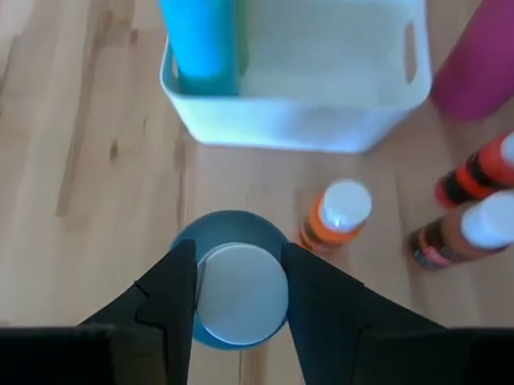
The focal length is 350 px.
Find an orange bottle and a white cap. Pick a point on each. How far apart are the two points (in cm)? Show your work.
Orange bottle: pixel (333, 224), depth ≈ 20.0 cm
White cap: pixel (497, 222), depth ≈ 18.6 cm
Gap across the image ≈ 8.4 cm
Depth gap = 20.0 − 18.6 = 1.4 cm
Total distance = √(gap across the image² + depth gap²) = √(8.4² + 1.4²) = 8.5 cm
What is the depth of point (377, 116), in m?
0.24
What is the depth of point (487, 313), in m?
0.26
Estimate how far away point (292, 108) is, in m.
0.25
